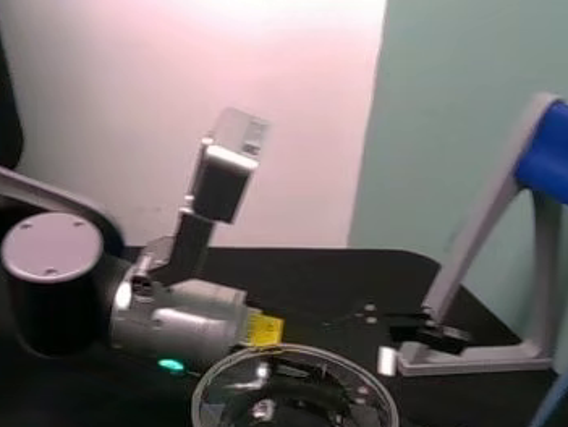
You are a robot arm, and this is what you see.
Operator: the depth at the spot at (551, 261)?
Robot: Approx. 60 cm.
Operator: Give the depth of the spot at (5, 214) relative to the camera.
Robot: Approx. 41 cm.
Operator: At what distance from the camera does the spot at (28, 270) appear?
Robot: Approx. 36 cm.
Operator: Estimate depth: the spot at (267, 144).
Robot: Approx. 108 cm.
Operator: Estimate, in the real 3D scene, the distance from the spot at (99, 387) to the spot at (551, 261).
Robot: Approx. 42 cm.
